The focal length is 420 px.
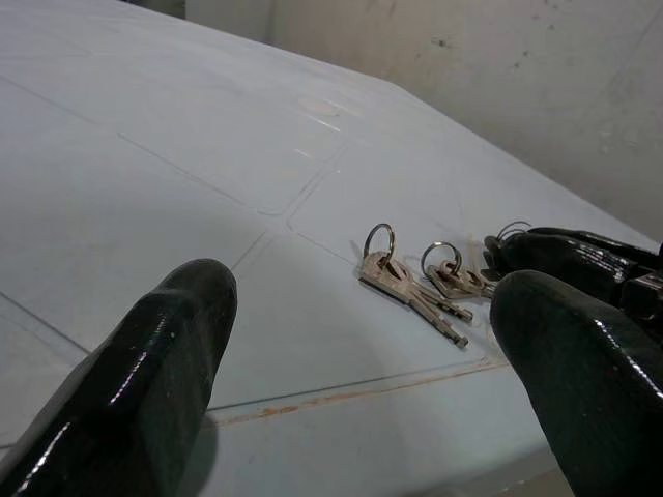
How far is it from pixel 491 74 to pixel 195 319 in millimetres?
922

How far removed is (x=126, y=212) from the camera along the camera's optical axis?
0.17 metres

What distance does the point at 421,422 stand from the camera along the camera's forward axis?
13.1 cm

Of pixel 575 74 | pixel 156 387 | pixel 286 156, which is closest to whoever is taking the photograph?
pixel 156 387

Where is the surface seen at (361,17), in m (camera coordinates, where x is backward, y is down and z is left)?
(-1.105, -0.606, -0.053)

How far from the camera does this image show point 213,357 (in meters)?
0.09

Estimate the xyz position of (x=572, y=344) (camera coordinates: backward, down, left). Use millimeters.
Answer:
(-74, 17, -41)

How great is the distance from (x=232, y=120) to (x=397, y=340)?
22.9 cm

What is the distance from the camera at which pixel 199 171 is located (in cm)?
22.3

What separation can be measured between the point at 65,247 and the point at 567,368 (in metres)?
0.15

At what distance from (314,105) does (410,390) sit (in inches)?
15.69

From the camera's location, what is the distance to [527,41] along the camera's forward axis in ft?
2.70

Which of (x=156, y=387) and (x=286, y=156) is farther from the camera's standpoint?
(x=286, y=156)

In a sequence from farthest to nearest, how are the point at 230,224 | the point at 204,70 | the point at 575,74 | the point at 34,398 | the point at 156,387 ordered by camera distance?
the point at 575,74 > the point at 204,70 > the point at 230,224 > the point at 34,398 > the point at 156,387

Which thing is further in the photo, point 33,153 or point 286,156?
point 286,156

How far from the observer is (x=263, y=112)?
1.208 feet

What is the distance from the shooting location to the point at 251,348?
13.2cm

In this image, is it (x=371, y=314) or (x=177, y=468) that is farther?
(x=371, y=314)

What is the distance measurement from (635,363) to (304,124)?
0.35m

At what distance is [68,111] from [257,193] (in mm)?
116

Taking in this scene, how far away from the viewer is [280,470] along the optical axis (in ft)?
0.33

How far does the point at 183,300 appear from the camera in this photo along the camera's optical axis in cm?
7.6

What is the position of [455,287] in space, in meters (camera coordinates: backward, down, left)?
(-0.214, 0.021, -0.058)
